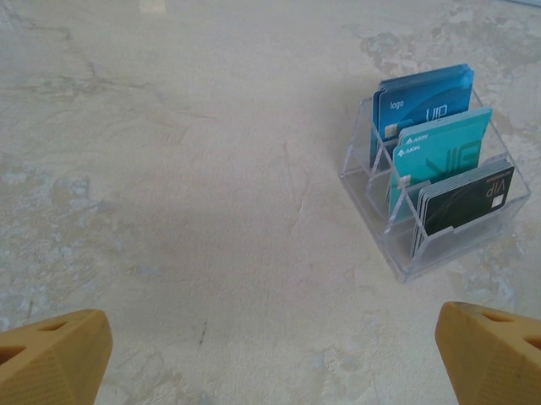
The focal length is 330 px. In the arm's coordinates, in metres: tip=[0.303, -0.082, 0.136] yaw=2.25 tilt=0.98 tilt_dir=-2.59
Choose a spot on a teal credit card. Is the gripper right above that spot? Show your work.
Teal credit card: at (438, 149)
Going straight down, the gripper lands at: (231, 353)
Error right in the picture ≈ 0.131 m
Error up in the picture ≈ 0.127 m
Picture right, in the arm's axes = (cos(yaw), sin(yaw)) = (cos(2.25), sin(2.25)) = (-0.628, 0.778)
Picture up, in the arm's axes = (-sin(yaw), cos(yaw)) = (-0.778, -0.628)
Move = error right × picture right + error up × picture up = 0.131 × (-0.628, 0.778) + 0.127 × (-0.778, -0.628) = (-0.181, 0.022) m
New position = tip + move = (0.303, -0.082) + (-0.181, 0.022) = (0.122, -0.060) m
Distance to move = √((-0.181)² + 0.022²) = 0.182 m
Lined up (within 0.02 m)? 0.182 ≥ 0.02, so no
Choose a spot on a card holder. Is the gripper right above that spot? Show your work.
Card holder: at (470, 238)
Going straight down, the gripper lands at: (231, 353)
Error right in the picture ≈ 0.173 m
Error up in the picture ≈ 0.081 m
Picture right, in the arm's axes = (cos(yaw), sin(yaw)) = (cos(2.25), sin(2.25)) = (-0.628, 0.778)
Picture up, in the arm's axes = (-sin(yaw), cos(yaw)) = (-0.778, -0.628)
Move = error right × picture right + error up × picture up = 0.173 × (-0.628, 0.778) + 0.081 × (-0.778, -0.628) = (-0.172, 0.084) m
New position = tip + move = (0.303, -0.082) + (-0.172, 0.084) = (0.131, 0.002) m
Distance to move = √((-0.172)² + 0.084²) = 0.191 m
Lined up (within 0.02 m)? 0.191 ≥ 0.02, so no
